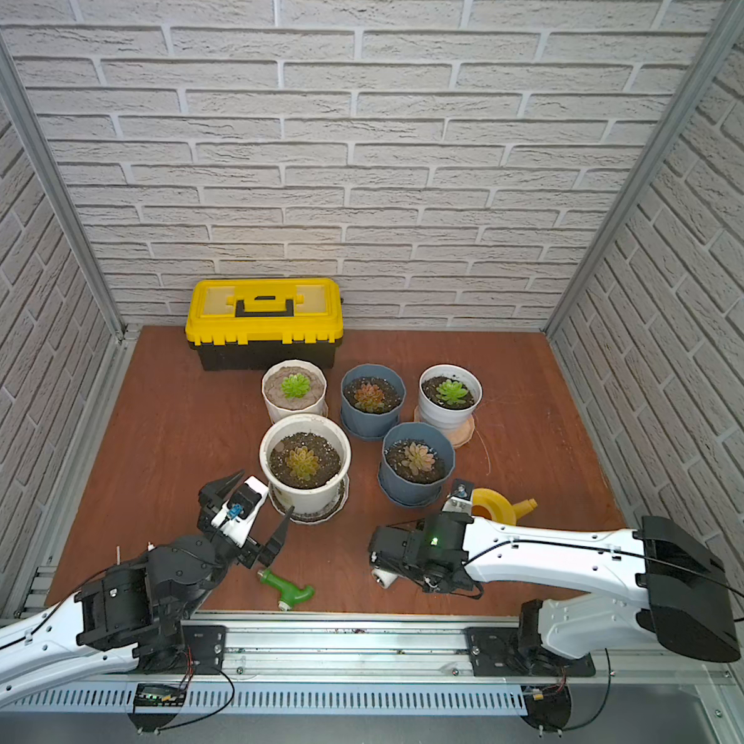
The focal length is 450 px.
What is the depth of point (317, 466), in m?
0.857
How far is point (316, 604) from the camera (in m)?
0.808
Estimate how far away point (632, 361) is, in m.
0.952
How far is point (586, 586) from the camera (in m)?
0.469
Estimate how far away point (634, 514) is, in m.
0.951
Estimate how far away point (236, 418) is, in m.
1.050
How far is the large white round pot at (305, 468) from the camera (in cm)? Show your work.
True span ≈ 22.6 cm
Endpoints: (305, 412), (305, 524)
Span in pixels = 524 − 412 = 112 px
Distance = focal length × true span / span in pixels = 450 × 22.6 / 112 = 90.8 cm
